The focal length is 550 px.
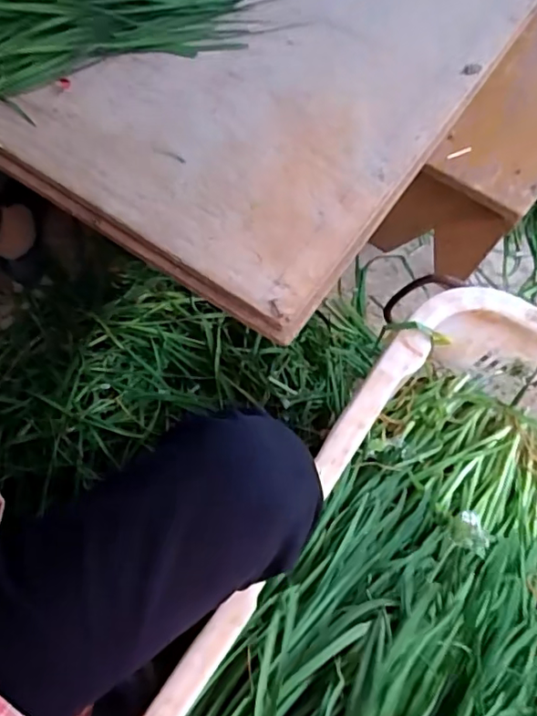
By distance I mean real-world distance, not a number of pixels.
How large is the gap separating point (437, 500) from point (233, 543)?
0.284m

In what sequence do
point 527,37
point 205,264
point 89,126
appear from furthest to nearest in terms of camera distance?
1. point 527,37
2. point 89,126
3. point 205,264

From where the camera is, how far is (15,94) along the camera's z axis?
1.748 feet

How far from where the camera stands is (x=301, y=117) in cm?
55.1

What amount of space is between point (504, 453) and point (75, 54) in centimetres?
57.7

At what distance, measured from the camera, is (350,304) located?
0.920m

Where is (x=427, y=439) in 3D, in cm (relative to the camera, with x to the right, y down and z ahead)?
(15.1, 8.4, 57.1)

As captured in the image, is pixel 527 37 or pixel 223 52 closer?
pixel 223 52

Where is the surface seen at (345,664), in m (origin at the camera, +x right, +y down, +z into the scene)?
(0.058, 0.252, 0.447)

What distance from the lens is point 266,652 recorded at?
456 millimetres

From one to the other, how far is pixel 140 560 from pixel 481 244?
2.337ft

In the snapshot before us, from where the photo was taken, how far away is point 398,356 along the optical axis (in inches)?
19.60

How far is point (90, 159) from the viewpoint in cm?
51.7

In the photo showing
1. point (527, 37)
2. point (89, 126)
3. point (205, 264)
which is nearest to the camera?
point (205, 264)

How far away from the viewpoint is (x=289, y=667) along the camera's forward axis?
0.444 metres

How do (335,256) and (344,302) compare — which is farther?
(344,302)

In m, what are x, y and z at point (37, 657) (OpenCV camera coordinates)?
(-0.154, 0.198, 0.333)

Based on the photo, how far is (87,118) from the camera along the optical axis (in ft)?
1.758

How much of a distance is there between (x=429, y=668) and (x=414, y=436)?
8.32 inches

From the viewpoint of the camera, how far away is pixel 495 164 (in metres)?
0.744

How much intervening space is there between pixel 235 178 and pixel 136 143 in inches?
4.14

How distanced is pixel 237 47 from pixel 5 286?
1.785ft
